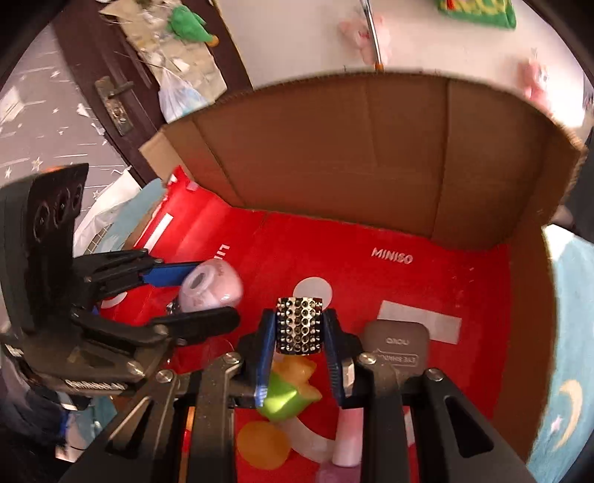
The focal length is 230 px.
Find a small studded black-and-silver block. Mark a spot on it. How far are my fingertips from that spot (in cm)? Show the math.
Where the fingertips would meet: at (299, 320), depth ≈ 12.9 cm
Small studded black-and-silver block: at (299, 325), depth ≈ 11.4 cm
Forward = object depth − fingertip depth = 11.4 − 12.9 = -1.5 cm
Right of the fingertips ≈ 0.0 cm
Down from the fingertips ≈ -0.2 cm
Distance = √(forward² + right² + down²) = √((-1.5)² + 0.0² + (-0.2)²) = 1.5 cm
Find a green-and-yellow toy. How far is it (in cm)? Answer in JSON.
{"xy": [288, 390], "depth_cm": 11.6}
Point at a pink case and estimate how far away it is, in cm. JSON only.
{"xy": [210, 285], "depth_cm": 12.4}
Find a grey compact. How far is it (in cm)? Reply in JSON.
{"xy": [397, 344], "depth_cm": 12.8}
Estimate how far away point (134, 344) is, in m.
0.087
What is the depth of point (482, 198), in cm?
11.3
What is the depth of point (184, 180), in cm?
25.3
